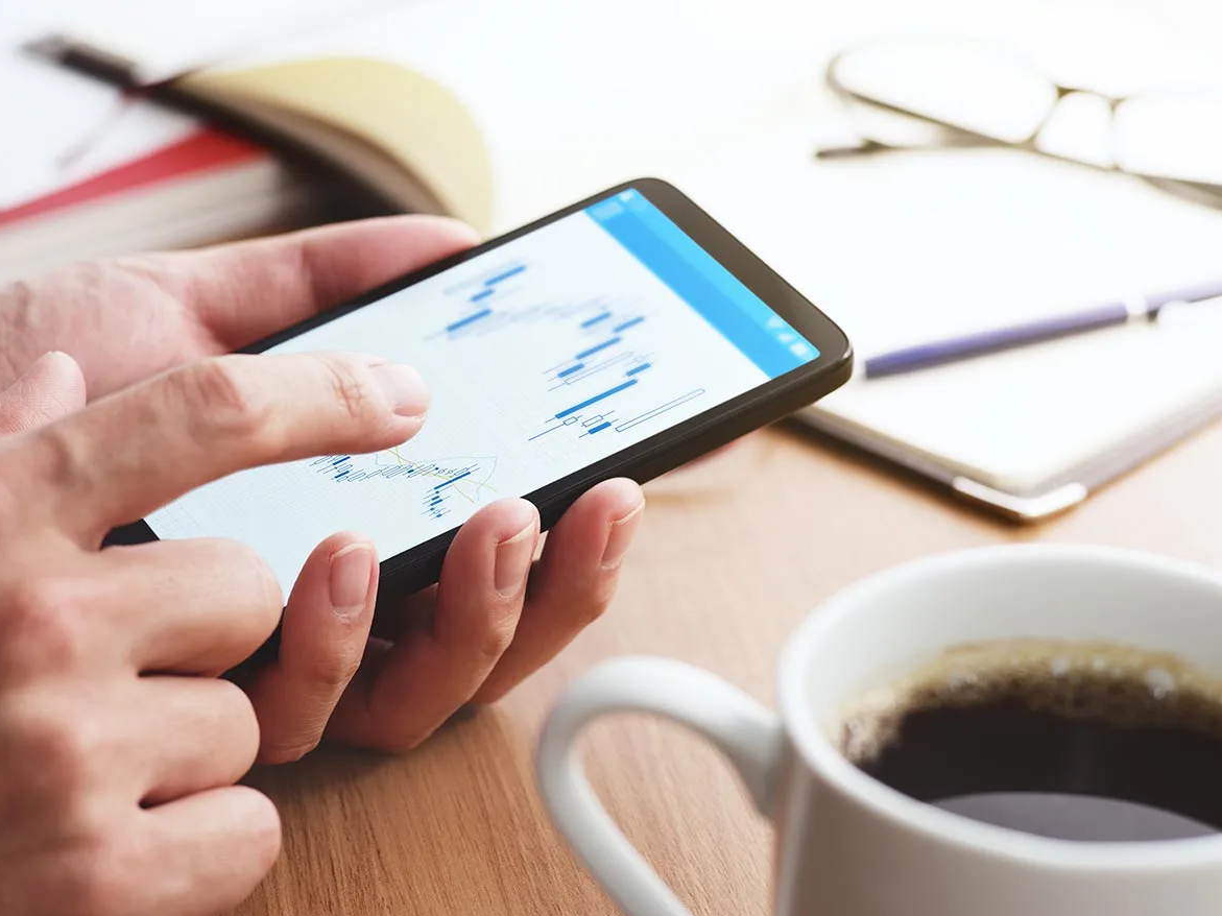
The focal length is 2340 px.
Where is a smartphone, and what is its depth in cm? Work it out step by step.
Position in the image: (534, 379)
Edge pixels: (108, 543), (780, 280)
Apparent size = √((780 - 108)² + (543 - 280)²) = 722 px
Actual size ≈ 13.5 cm
Depth = focal length × actual size / apparent size = 2340 × 13.5 / 722 = 43.8 cm
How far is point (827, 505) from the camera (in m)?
0.478
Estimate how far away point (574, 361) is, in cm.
44.3
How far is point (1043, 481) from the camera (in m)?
0.466
